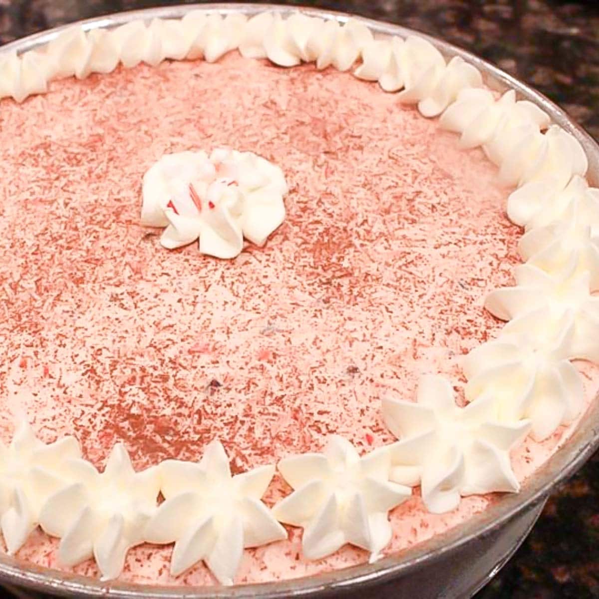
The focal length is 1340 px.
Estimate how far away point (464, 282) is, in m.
0.402
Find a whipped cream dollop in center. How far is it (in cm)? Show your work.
Location: (213, 200)
Endpoints: (144, 198), (281, 200)
Apparent span = sqrt((281 - 144)^2 + (200 - 198)^2) = 137 px
True span: about 4.3 cm
Depth = focal length * true span / apparent span = 1340 * 4.3 / 137 = 42.1 cm
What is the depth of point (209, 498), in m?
0.339
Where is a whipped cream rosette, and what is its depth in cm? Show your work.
Location: (451, 446)
Endpoints: (383, 414), (519, 485)
Apparent span = sqrt((519 - 383)^2 + (485 - 414)^2) = 153 px
True span: about 4.0 cm
Depth = focal length * true span / apparent span = 1340 * 4.0 / 153 = 35.0 cm
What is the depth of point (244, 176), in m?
0.426
